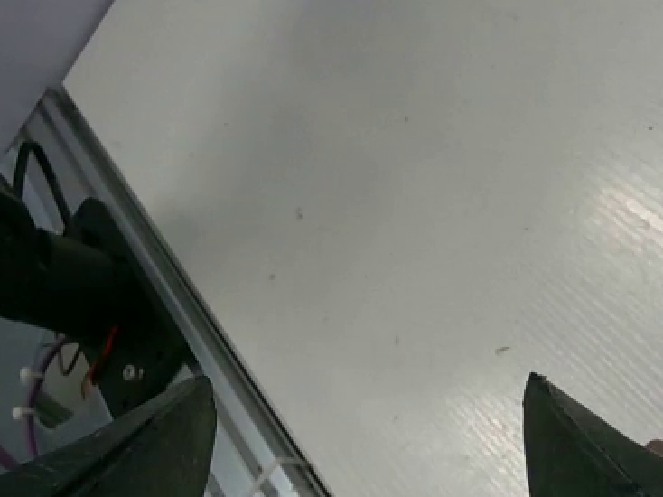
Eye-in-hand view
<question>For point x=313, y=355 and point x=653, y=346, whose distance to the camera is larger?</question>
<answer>point x=313, y=355</answer>
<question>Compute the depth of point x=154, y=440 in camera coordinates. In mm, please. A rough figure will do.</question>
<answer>114</answer>
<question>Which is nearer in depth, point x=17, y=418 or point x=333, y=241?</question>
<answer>point x=333, y=241</answer>
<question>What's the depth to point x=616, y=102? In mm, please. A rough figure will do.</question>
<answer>312</answer>
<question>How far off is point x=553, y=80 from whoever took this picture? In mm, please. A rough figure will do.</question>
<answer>339</answer>
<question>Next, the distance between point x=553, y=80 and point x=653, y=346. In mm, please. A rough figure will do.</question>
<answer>141</answer>
